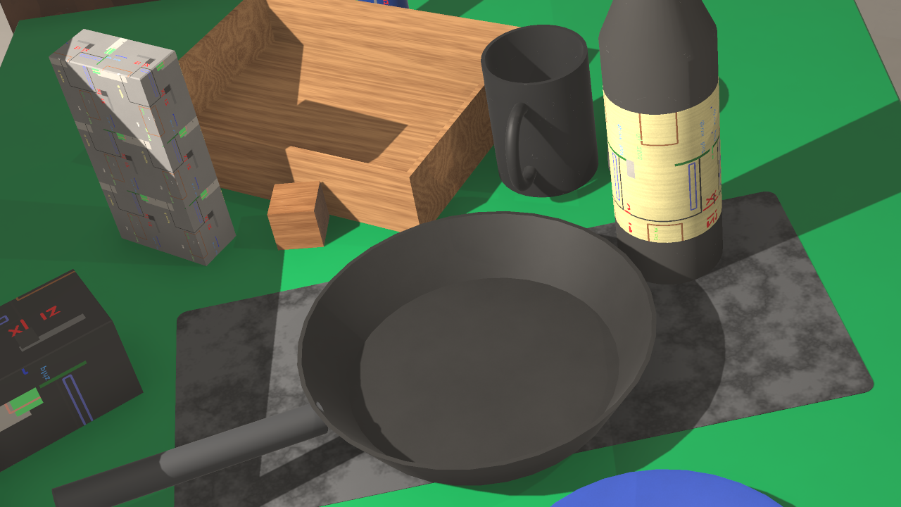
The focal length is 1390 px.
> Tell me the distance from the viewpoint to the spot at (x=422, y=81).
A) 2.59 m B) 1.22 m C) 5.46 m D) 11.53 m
B
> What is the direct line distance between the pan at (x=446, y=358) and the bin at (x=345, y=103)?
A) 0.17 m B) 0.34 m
B
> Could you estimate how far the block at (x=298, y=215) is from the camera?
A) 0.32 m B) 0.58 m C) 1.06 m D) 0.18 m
C
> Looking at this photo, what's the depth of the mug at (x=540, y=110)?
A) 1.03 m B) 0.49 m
A
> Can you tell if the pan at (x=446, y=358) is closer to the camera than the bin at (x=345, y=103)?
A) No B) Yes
B
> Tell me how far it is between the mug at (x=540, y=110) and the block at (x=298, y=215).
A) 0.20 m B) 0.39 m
A
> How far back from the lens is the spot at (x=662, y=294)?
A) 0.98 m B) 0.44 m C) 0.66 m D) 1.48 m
A
